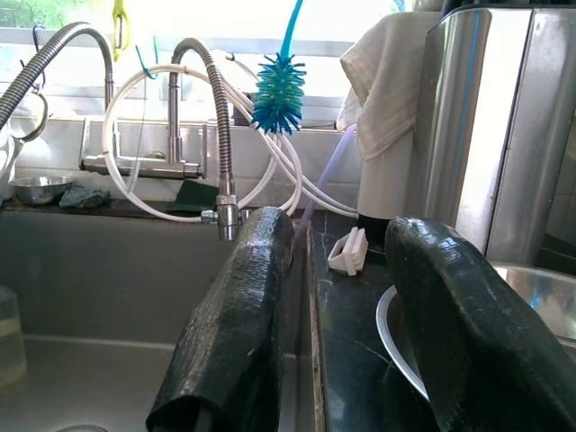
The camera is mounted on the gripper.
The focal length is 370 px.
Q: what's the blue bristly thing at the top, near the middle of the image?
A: a bristle cleaning brush
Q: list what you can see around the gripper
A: sink, faucets, white hose, brush, cloth, metal bowls, dark countertop, window
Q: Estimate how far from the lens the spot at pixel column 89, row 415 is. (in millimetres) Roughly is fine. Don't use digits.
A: Four hundred sixty millimetres.
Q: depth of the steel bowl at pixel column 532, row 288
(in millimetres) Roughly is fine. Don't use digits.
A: Two hundred sixty-two millimetres.
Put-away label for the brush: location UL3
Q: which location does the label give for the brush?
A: UL3
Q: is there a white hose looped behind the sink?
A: Yes, a white hose is looped behind the sink.
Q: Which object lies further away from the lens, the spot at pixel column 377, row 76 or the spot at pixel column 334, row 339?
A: The spot at pixel column 377, row 76.
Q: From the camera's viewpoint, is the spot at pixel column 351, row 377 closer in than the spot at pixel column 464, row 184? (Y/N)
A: Y.
